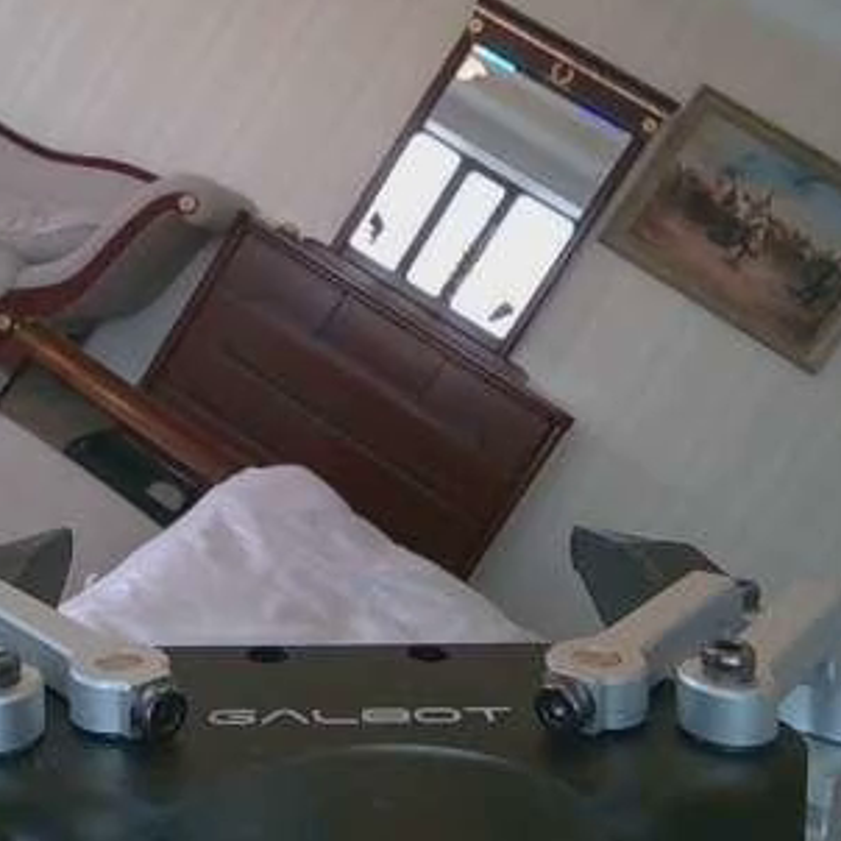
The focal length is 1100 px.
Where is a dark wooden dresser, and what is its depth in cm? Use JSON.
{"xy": [296, 355], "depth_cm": 322.7}
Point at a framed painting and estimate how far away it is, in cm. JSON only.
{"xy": [742, 215], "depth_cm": 341.5}
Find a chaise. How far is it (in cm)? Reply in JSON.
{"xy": [79, 240], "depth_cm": 316.0}
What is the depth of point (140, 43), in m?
3.745
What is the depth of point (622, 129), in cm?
346.1
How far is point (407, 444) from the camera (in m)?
3.166
